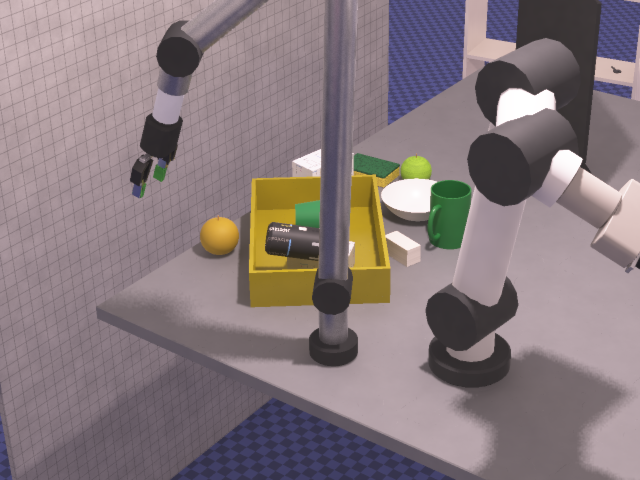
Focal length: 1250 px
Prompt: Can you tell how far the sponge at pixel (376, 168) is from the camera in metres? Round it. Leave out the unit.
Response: 2.7

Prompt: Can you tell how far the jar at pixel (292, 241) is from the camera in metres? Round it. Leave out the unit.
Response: 2.3

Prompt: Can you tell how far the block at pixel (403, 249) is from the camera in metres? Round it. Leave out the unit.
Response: 2.4

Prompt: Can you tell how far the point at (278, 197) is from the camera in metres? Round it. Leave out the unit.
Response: 2.6

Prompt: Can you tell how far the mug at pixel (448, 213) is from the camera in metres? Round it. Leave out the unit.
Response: 2.5

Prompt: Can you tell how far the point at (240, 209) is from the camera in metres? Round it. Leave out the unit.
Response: 3.2

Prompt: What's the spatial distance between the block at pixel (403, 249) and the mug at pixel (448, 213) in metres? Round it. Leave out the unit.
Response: 0.1

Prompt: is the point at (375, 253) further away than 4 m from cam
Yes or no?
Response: no

